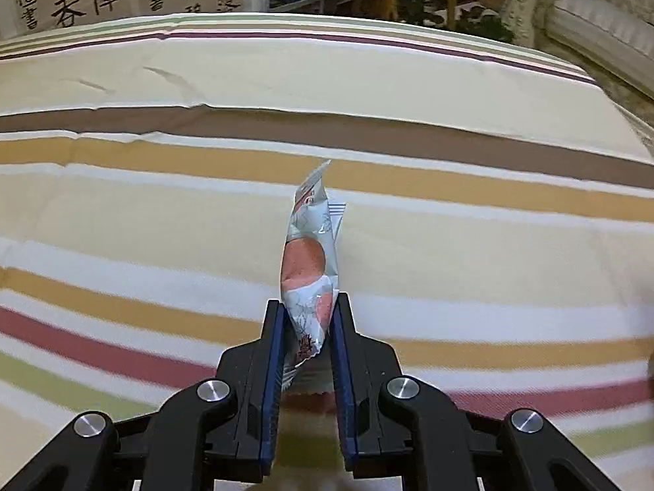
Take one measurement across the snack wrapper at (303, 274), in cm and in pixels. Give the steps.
Actual size ≈ 1.7 cm
Edges: (280, 274), (338, 274)
Apparent size = 338 - 280 = 58 px
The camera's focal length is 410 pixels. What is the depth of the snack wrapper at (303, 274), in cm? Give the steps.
Depth = focal length × actual size / apparent size = 410 × 1.7 / 58 = 12.0 cm
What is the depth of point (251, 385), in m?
0.083
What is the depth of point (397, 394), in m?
0.076
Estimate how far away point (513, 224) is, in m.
0.186
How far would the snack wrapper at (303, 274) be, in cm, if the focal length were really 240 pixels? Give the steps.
Depth = focal length × actual size / apparent size = 240 × 1.7 / 58 = 7.0 cm
